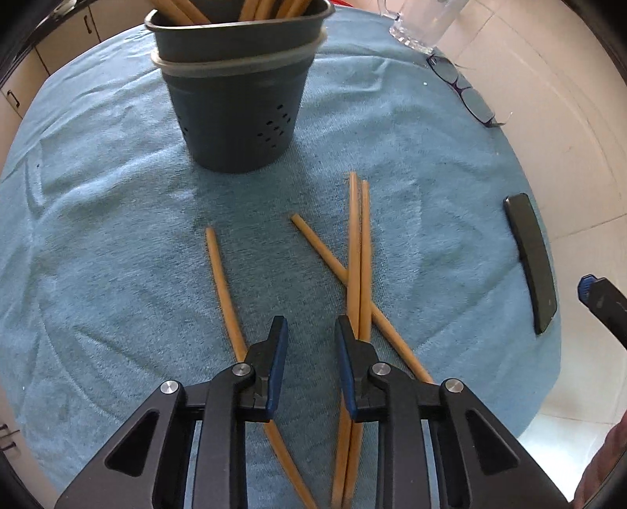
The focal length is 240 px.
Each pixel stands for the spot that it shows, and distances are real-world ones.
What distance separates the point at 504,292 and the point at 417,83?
0.815ft

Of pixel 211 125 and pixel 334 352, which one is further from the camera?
pixel 334 352

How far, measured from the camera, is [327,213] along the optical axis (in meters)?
0.15

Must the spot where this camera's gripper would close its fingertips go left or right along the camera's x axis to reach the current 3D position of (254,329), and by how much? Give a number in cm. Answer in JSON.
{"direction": "left", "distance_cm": 3.1}

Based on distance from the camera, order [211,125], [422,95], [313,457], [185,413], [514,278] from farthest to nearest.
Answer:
1. [422,95]
2. [514,278]
3. [313,457]
4. [211,125]
5. [185,413]

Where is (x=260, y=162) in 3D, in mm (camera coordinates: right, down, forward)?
(-31, -61, 137)

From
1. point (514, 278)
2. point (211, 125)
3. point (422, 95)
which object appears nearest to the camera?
point (211, 125)

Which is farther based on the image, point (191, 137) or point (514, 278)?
point (514, 278)

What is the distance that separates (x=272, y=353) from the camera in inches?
3.55

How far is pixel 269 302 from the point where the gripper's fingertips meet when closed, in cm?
2.6

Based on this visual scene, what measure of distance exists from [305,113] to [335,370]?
0.596 feet

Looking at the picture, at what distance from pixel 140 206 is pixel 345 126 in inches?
6.24

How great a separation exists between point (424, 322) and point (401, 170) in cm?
11.4

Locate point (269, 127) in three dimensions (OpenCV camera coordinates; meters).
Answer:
(-0.022, -0.068, 0.108)

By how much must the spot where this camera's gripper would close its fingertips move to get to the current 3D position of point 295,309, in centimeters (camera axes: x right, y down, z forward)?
(-0.9, -0.8, 0.3)

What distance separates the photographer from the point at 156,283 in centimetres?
11.8

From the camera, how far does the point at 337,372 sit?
0.13 metres

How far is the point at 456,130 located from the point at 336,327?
0.25 meters

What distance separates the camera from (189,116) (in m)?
0.09

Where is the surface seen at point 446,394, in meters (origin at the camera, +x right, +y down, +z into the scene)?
(0.043, 0.043, 0.060)

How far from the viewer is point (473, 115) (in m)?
0.22

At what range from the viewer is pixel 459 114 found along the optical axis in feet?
0.70

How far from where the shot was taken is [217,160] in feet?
0.41

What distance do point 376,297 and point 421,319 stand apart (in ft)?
0.13

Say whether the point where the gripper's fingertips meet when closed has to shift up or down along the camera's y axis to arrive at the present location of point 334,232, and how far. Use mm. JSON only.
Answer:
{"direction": "up", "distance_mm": 52}

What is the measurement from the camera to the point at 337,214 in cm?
15.0
